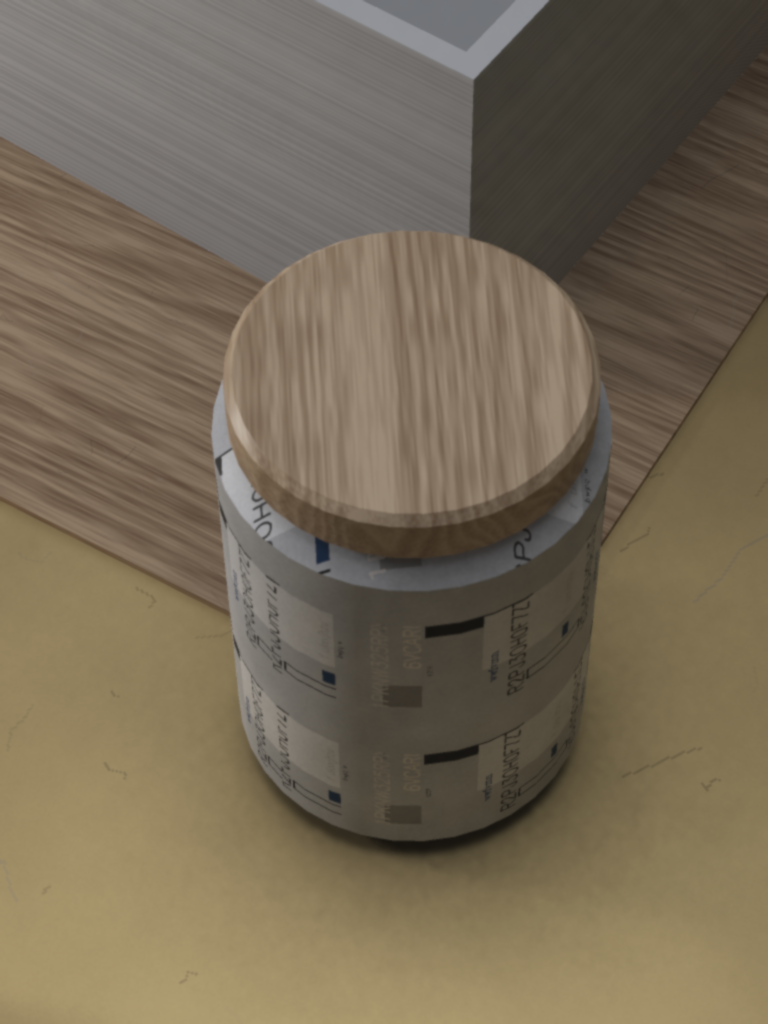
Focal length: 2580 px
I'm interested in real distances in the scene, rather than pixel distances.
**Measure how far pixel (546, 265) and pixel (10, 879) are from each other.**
226 mm.

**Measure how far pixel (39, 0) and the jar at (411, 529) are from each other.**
251 mm.

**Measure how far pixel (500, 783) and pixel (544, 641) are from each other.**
54 mm.

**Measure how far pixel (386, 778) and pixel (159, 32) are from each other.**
212 mm.

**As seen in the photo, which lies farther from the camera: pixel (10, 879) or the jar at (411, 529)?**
Pixel (10, 879).

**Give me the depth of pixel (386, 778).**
599 mm.

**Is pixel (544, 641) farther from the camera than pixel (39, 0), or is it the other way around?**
Pixel (39, 0).

